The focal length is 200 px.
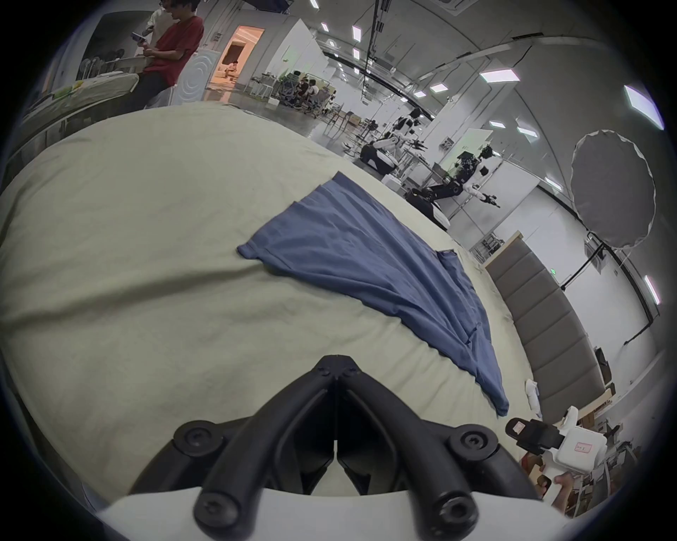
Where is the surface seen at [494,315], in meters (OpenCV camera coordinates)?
(0.658, 0.185, 0.663)

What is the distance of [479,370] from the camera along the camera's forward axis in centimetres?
31.1

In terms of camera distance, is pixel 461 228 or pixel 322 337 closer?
pixel 322 337

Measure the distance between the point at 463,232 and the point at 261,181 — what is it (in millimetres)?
3331

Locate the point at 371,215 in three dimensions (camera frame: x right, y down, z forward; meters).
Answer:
(0.080, -0.137, 0.475)

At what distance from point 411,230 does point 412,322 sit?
42.6cm

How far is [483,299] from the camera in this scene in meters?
0.68

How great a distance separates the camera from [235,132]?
0.46 m

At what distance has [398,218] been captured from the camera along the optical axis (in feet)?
2.15

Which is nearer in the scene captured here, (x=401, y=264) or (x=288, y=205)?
(x=288, y=205)

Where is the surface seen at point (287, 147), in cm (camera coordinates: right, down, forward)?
(-16.9, -41.5, 57.2)

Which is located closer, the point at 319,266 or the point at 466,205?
the point at 319,266

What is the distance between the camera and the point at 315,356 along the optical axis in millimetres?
190

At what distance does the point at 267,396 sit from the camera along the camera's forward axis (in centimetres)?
14.1

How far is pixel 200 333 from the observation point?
0.463 feet

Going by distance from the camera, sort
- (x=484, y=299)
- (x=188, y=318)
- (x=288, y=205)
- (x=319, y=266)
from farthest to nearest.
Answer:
(x=484, y=299), (x=288, y=205), (x=319, y=266), (x=188, y=318)

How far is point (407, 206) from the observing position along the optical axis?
906 mm

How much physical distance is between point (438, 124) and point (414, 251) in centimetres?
627.2

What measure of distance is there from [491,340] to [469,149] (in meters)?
4.04

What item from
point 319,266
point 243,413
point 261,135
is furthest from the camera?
point 261,135

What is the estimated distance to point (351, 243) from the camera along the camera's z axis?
35.6 centimetres

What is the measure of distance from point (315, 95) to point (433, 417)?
728.6cm

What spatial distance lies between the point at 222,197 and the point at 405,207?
77.5 cm
